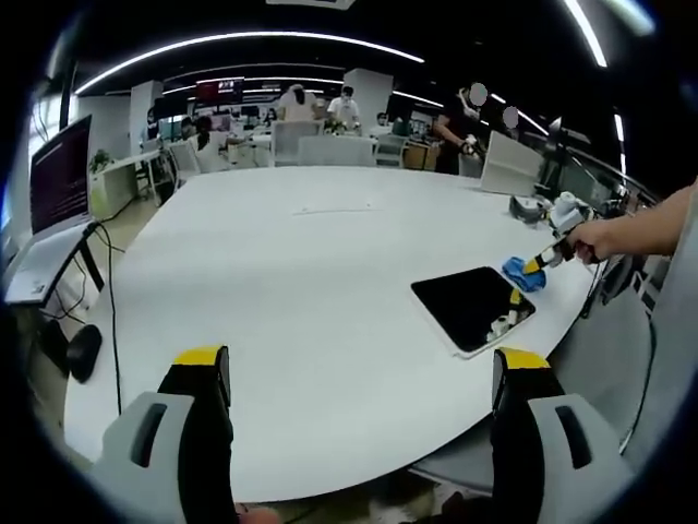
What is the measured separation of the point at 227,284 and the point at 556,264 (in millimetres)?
647

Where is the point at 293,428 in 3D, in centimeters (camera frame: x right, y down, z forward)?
(-6.6, 17.5, 18.4)

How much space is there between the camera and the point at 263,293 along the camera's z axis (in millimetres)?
356

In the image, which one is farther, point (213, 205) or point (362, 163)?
point (362, 163)

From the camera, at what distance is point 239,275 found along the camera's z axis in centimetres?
38.7

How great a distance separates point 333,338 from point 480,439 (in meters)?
0.232

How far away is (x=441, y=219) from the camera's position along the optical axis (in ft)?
2.343

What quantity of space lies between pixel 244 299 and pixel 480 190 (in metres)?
1.380

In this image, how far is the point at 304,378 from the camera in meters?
0.240

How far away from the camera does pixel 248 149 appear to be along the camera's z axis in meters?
2.180

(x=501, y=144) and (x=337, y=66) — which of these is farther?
(x=337, y=66)

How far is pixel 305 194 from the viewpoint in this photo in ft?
2.632

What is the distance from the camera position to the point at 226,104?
6.493ft

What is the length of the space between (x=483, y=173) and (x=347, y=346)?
122.6 cm

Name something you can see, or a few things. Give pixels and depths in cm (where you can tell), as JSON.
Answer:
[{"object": "white divider panel", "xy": [510, 164], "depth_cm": 110.3}, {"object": "dark rectangular mirror", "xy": [471, 307]}, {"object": "white table", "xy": [305, 295], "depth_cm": 36.3}, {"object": "cloth", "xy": [518, 276], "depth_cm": 42.6}, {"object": "monitor", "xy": [60, 176]}]

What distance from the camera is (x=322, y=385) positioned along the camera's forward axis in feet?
0.770

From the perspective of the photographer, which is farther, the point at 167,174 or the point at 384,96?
the point at 384,96

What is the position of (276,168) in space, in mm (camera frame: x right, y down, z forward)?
(-466, -513, 1193)
